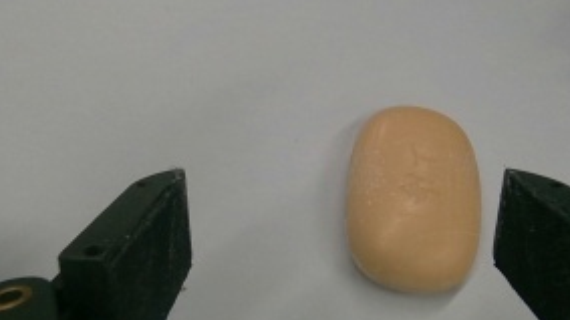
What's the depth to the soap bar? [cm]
About 18.4 cm

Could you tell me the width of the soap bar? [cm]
About 5.7 cm

